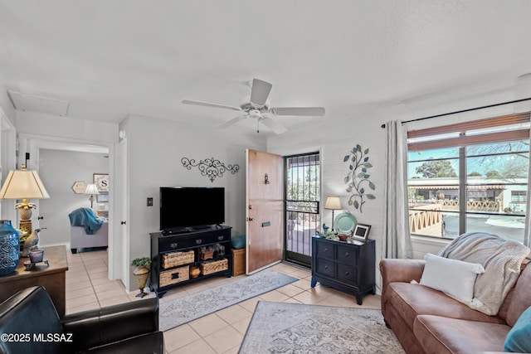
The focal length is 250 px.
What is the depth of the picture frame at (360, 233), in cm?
336.2
